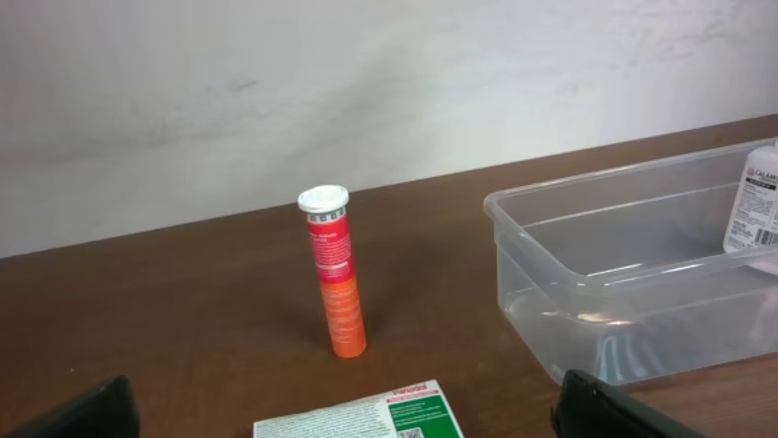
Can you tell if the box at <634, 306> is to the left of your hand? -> No
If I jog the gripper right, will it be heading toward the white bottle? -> Yes
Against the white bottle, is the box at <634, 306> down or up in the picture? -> Down
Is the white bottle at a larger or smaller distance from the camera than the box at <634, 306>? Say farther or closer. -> Farther
